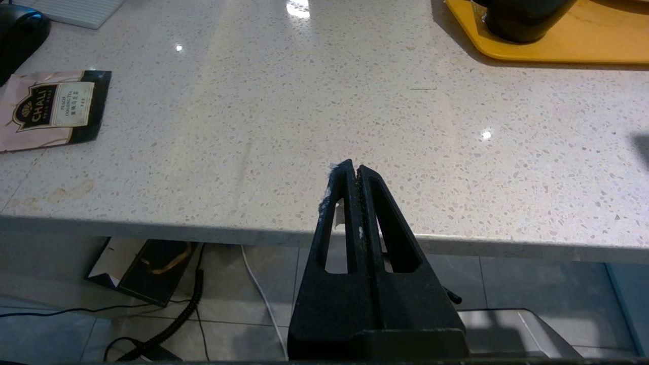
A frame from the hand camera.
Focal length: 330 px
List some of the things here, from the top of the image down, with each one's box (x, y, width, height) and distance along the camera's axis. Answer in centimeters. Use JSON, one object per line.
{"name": "yellow tray", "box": [446, 0, 203, 64], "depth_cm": 35.7}
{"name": "pink tea packet", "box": [0, 70, 112, 83], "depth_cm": 30.5}
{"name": "black coiled cable", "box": [118, 243, 87, 118], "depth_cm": 104.1}

